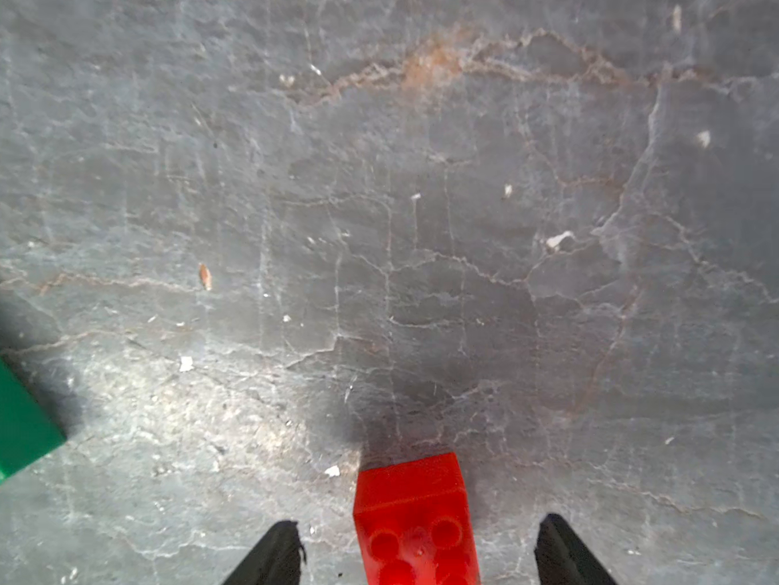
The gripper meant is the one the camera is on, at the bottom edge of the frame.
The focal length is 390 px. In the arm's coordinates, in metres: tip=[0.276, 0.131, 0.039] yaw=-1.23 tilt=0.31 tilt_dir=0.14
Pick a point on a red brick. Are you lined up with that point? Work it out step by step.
Red brick: pixel (411, 506)
Going straight down, the gripper lands at: (416, 541)
Gap right in the image ≈ 0.000 m
Gap up in the image ≈ 0.008 m
Image right, in the arm's axes = (cos(yaw), sin(yaw)) = (cos(-1.23), sin(-1.23)) = (0.334, -0.942)
Image up, in the arm's axes = (-sin(yaw), cos(yaw)) = (0.942, 0.334)
Move = gap right × image right + gap up × image up = 0.000 × (0.334, -0.942) + 0.008 × (0.942, 0.334) = (0.008, 0.003) m
Target = tip + move = (0.276, 0.131) + (0.008, 0.003) = (0.284, 0.134) m
Distance to move = √(0.008² + 0.003²) = 0.009 m
Lined up (within 0.02 m)? 0.009 < 0.02, so yes
